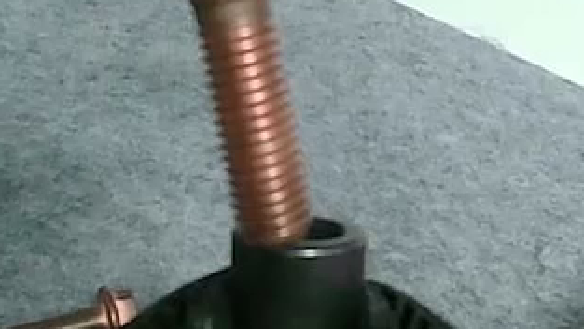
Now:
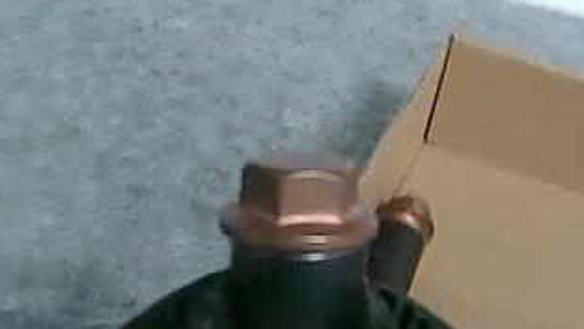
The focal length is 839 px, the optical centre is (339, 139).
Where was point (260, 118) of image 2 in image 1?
[518, 249]
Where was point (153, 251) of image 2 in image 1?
out of view
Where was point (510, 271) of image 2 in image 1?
out of view
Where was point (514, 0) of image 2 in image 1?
out of view
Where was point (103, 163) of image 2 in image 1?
[369, 261]
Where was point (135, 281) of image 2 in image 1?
out of view
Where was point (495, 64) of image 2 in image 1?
out of view
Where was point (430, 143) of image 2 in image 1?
out of view
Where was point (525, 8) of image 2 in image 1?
out of view
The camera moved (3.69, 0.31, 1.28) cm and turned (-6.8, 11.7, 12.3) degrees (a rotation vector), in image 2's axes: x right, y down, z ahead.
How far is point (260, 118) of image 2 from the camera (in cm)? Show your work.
Match in image 1: (518, 249)
Lens distortion: small
Corrected for the turn = (518, 249) rotated by (6.8, -11.7, -12.3) degrees = (353, 127)
Disparity in x = 353 - 260 = 93 px
Pixels from centre = 353 - 339 = 14 px
Depth = (focal length * move right - pixels from centre * move ahead) / disparity = (839 * 3.69 - 14 * 1.28) / 93 = (3095.91 - 17.92) / 93 = 3077.99 / 93 = 33.1 cm
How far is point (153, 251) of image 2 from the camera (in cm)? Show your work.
Match in image 1: out of view, so can't triangulate
Estimated depth ~ 27.2 cm
